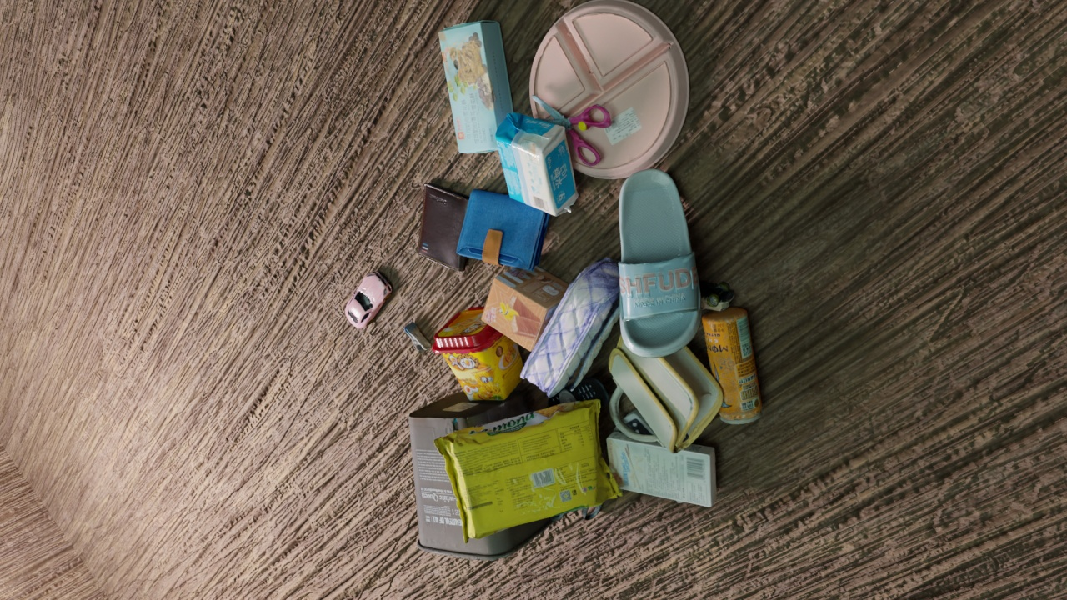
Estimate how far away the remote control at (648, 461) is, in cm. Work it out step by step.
Edge pixels: (615, 430), (678, 500)
Physical span across the view: about 14.0 cm
Span in pixels = sqrt((678 - 615)^2 + (500 - 430)^2) = 94 px
Focal length: about 760 px
Distance = focal length * physical span / span in pixels = 760 * 14.0 / 94 = 113.2 cm
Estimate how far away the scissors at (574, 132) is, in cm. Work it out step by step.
Edge pixels: (533, 101), (610, 113)
Physical span across the view: about 10.3 cm
Span in pixels = sqrt((610 - 533)^2 + (113 - 101)^2) = 78 px
Distance = focal length * physical span / span in pixels = 760 * 10.3 / 78 = 100.4 cm
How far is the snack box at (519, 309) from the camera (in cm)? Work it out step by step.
Edge pixels: (539, 267), (501, 333)
Physical span across the view: about 11.2 cm
Span in pixels = sqrt((539 - 501)^2 + (333 - 267)^2) = 76 px
Distance = focal length * physical span / span in pixels = 760 * 11.2 / 76 = 112.0 cm
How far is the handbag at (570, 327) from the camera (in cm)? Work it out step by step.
Edge pixels: (615, 261), (542, 391)
Physical span across the view: about 20.7 cm
Span in pixels = sqrt((615 - 542)^2 + (391 - 261)^2) = 149 px
Distance = focal length * physical span / span in pixels = 760 * 20.7 / 149 = 105.6 cm
